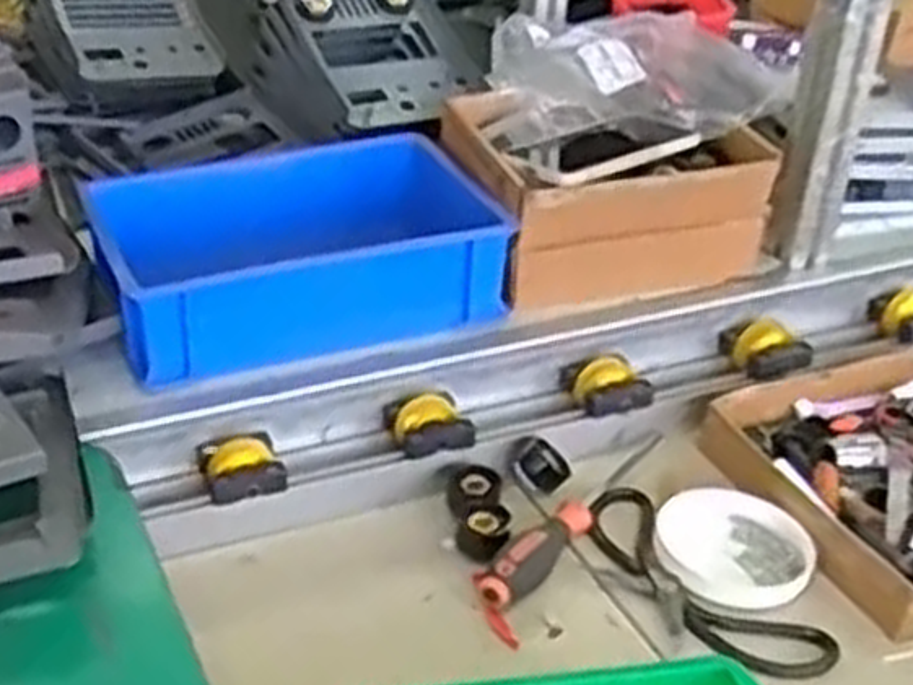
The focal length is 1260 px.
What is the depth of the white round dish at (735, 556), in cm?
85.7
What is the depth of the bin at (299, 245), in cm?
99.5
